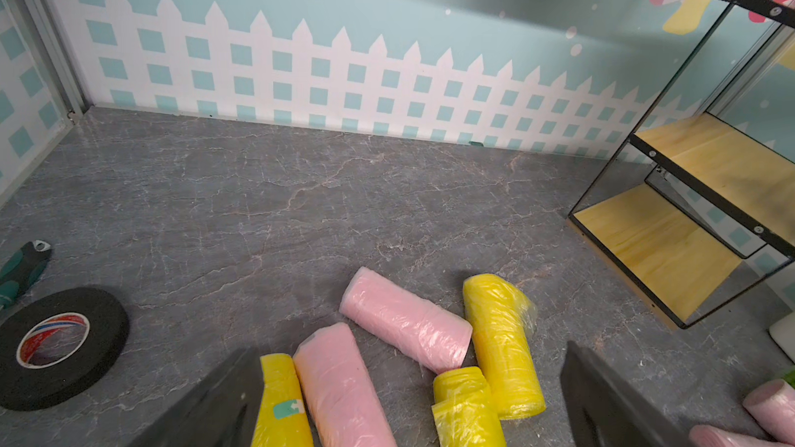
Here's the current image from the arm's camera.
Could you tell me the side and height adjustment to line the gripper up with the pink roll at pixel (348, 408)? In cm, please. Return JSON. Use signs: + is right and up.

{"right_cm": -4.7, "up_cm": -18.3}

remaining gripper advance to the yellow roll at pixel (281, 424)? In cm, please. Return JSON.

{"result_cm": 8.4}

How far left or right of the fingertips is the yellow roll at pixel (281, 424)? In cm, please. Return JSON. Count right as positive.

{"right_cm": -9.5}

Fingertips to the black tape roll at pixel (49, 350): how far? In cm, please. Return JSON.

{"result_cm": 35.9}

Compute the distance along the gripper's forward axis from the finger tips to the pink roll at pixel (348, 408). In cm, please. Return JSON.

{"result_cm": 9.9}

In the wrist image, what vertical offset does the yellow roll at pixel (281, 424) have from the end effector's pointing axis? In cm, please. Return JSON. Positive means up.

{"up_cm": -17.8}

